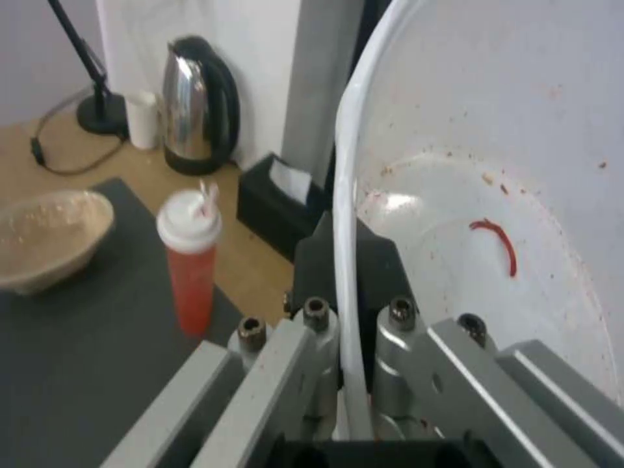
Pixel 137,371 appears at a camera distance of 51.3 cm.
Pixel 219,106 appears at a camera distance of 73.6 cm.
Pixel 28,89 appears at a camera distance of 105.8 cm.
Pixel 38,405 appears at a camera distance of 45.3 cm.
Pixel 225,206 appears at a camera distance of 81.0 cm.
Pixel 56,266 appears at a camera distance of 52.4 cm.
